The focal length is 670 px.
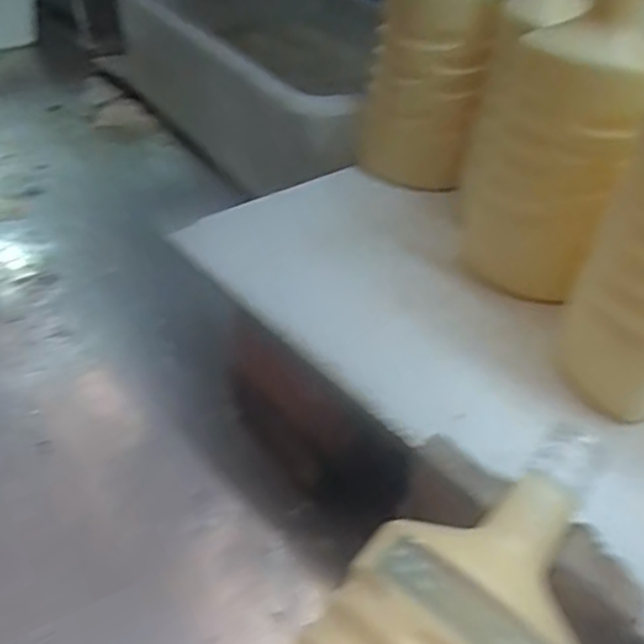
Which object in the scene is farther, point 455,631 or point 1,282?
point 1,282

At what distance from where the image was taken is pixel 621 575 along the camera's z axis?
284 mm

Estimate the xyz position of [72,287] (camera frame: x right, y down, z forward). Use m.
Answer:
(-0.230, -0.033, 0.635)

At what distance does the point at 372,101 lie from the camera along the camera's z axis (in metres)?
0.562

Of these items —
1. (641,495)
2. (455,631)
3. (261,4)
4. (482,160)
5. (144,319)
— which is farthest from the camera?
(261,4)

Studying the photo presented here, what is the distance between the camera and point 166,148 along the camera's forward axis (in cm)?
83.7

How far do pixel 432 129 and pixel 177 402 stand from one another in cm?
30.4

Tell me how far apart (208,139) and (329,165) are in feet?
0.571

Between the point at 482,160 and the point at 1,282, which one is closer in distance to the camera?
the point at 482,160

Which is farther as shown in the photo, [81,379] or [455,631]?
[81,379]

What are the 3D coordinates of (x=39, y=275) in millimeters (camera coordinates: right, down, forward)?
(-263, -45, 640)

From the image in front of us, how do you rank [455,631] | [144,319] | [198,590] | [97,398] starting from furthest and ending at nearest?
[144,319] → [97,398] → [198,590] → [455,631]

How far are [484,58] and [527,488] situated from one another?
344 mm

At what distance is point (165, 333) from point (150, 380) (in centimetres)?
5.1

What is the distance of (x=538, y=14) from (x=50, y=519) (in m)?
0.481

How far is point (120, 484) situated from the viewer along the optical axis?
0.492 m

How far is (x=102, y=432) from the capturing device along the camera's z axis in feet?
1.708

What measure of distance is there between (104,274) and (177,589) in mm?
330

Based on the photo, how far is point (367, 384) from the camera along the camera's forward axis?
1.328 feet

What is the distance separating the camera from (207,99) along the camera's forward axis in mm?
683

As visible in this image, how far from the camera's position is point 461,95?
52.8cm

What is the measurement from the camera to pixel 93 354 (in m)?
0.576

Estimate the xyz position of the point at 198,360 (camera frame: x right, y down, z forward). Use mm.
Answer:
(-102, 31, 571)
